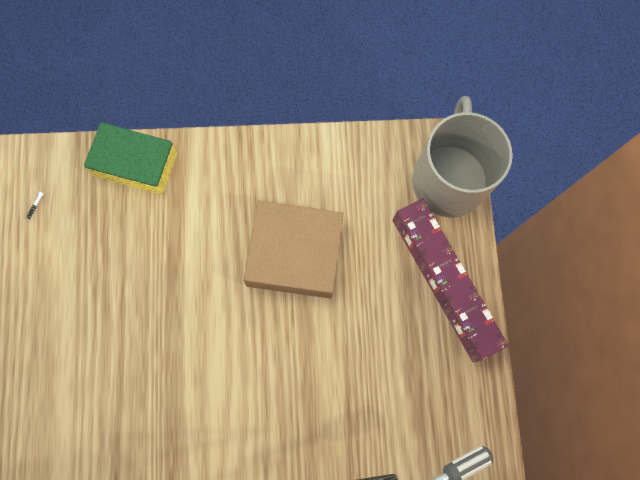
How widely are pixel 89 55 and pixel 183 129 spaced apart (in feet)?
3.488

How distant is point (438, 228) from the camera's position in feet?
2.310

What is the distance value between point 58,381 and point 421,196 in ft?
1.511

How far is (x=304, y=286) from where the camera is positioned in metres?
0.683

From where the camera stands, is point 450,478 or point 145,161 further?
point 145,161

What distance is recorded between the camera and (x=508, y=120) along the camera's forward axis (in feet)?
5.429

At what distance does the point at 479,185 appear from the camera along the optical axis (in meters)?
0.757

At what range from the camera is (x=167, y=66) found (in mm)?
1664

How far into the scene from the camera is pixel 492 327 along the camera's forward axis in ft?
2.227

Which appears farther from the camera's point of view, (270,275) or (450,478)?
(270,275)

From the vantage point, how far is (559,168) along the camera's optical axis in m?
1.626

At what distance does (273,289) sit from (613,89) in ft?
4.481

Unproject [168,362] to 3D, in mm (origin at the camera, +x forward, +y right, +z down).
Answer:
(700, -169, 137)

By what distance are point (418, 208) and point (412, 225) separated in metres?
0.021

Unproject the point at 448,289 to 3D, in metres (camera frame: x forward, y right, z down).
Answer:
(0.688, 0.141, 0.054)

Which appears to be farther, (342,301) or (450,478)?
(342,301)

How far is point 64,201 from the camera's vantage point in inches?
29.19
